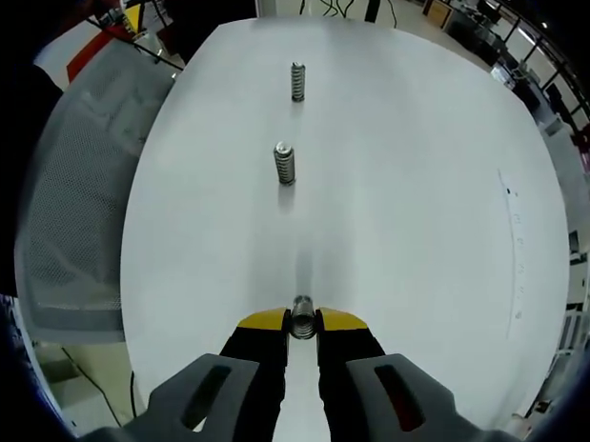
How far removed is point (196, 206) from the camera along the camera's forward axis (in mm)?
193

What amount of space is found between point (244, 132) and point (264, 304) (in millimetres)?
185

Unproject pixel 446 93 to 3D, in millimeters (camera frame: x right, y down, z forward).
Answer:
(279, -237, 237)

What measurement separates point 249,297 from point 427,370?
22.0cm

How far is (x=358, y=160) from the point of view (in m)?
0.20

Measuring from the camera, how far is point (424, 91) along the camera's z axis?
23.3 cm

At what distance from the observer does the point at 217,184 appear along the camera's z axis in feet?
0.65

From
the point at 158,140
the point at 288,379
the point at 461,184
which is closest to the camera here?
the point at 288,379

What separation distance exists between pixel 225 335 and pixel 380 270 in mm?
162

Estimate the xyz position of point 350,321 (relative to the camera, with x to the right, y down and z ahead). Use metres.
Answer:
(0.027, 0.050, 0.089)

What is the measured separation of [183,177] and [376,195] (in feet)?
0.69

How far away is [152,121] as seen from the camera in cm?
23.6

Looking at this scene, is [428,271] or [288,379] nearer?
[288,379]

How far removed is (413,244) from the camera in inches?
7.08

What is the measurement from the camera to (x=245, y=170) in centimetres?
20.1

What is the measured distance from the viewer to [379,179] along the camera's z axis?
19.6 centimetres

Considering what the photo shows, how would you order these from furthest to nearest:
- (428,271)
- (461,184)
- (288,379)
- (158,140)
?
(158,140) > (461,184) > (428,271) > (288,379)

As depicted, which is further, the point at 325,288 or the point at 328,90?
the point at 328,90

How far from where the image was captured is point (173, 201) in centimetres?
19.6

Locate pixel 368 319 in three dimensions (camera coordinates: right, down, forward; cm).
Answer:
(6.9, 9.3, 16.5)

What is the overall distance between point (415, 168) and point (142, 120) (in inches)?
15.72

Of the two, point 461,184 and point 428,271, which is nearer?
point 428,271

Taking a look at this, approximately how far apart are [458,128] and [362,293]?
298 millimetres
